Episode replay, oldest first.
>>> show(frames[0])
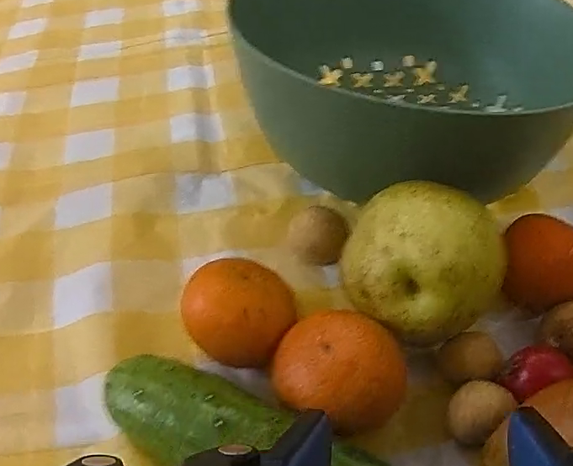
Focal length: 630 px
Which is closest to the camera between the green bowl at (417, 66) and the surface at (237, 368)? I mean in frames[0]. The surface at (237, 368) is closer.
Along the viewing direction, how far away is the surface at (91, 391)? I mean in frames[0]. Around 23.5 cm.
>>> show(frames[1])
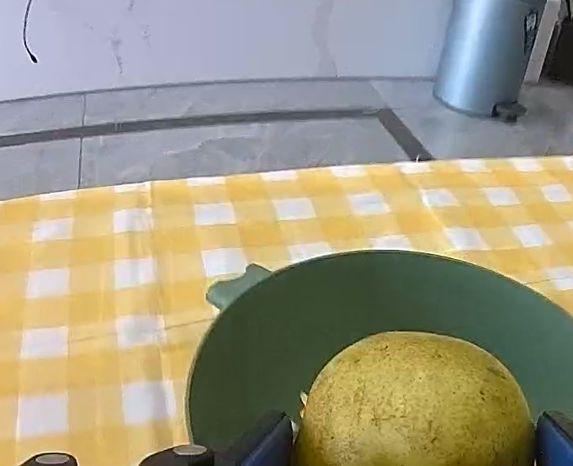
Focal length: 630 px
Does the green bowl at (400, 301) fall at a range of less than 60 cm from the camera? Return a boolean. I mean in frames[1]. true
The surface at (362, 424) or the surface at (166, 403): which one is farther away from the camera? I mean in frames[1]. The surface at (166, 403).
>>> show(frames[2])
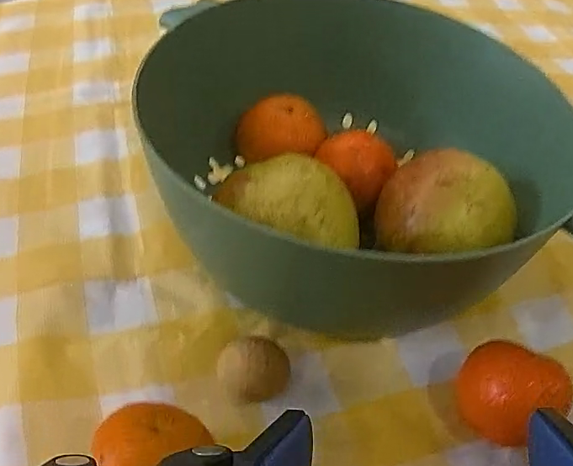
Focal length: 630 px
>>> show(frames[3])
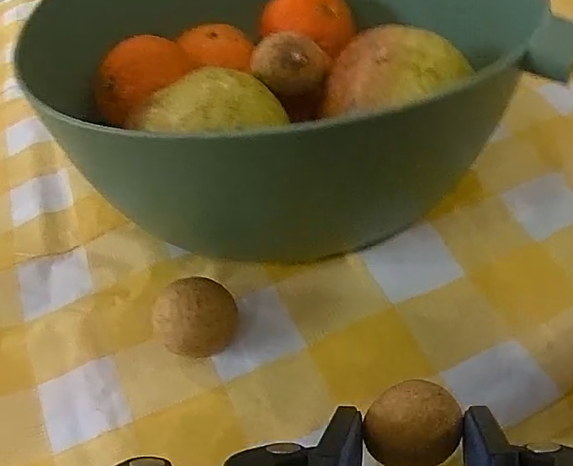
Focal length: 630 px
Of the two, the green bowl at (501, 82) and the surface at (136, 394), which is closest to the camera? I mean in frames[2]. The surface at (136, 394), I think.
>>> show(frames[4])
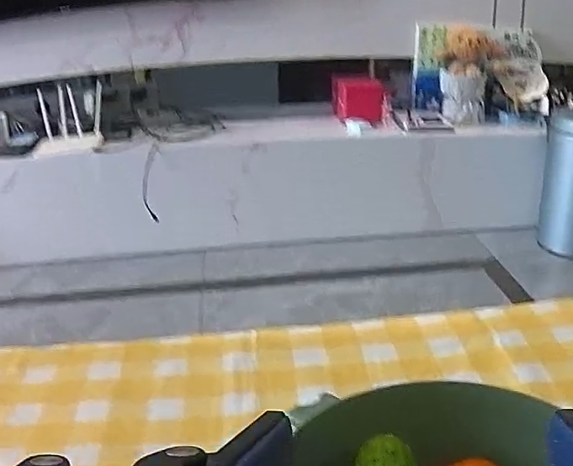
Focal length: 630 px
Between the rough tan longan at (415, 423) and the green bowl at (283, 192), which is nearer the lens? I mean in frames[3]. The rough tan longan sits closer.
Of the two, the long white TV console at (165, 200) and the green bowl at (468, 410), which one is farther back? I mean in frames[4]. Looks like the long white TV console.
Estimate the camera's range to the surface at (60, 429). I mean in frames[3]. It's 19.0 cm away.
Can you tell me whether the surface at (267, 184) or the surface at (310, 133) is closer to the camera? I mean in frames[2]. The surface at (267, 184).
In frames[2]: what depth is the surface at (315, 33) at Roughly 32.7 cm from the viewpoint.
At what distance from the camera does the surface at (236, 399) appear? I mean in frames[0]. Around 19.6 cm.
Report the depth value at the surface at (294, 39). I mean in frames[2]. 32.5 cm.
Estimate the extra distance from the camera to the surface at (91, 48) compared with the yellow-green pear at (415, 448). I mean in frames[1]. Roughly 138.7 cm.
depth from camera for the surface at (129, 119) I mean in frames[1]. It's roughly 146.8 cm from the lens.
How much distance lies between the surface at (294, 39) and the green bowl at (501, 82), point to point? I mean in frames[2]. Just about 11.1 cm.
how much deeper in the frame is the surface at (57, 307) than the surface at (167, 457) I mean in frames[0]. Approximately 6.9 cm.
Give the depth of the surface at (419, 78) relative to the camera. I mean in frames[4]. Estimated at 187.2 cm.
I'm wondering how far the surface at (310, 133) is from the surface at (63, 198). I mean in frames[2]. It's about 13.0 cm.
